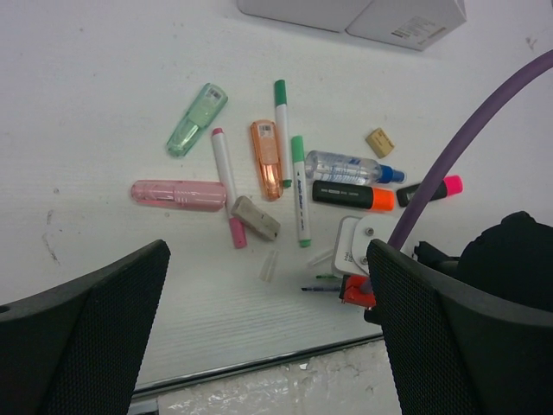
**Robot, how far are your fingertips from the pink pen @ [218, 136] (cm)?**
Measured at the fingertips, my distance to the pink pen @ [218, 136] is 22.2cm.

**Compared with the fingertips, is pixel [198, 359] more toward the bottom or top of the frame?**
Pixel [198, 359] is nearer the bottom of the frame than the fingertips.

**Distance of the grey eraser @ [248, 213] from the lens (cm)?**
Looking through the camera, the grey eraser @ [248, 213] is about 32.6cm away.

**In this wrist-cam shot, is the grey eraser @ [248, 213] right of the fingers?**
No.

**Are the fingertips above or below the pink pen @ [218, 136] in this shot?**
The fingertips appear below the pink pen @ [218, 136] in the shot.

